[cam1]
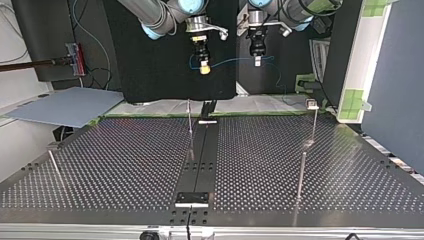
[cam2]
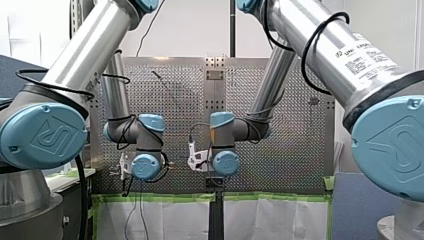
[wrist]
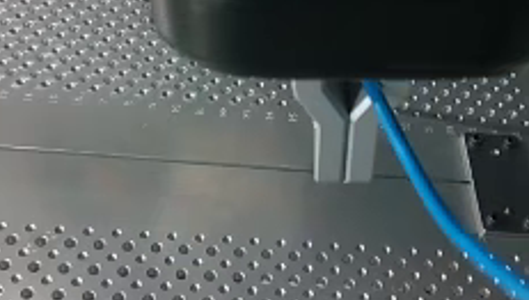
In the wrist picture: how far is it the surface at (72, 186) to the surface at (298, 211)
approximately 17.3 cm

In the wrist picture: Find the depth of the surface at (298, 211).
approximately 53.8 cm

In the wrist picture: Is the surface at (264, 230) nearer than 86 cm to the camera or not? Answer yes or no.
yes

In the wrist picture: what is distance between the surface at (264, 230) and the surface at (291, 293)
approximately 5.6 cm

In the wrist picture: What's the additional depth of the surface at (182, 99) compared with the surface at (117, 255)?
approximately 9.5 cm

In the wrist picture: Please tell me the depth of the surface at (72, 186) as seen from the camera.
approximately 53.3 cm

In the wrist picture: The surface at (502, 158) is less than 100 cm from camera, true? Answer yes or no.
yes

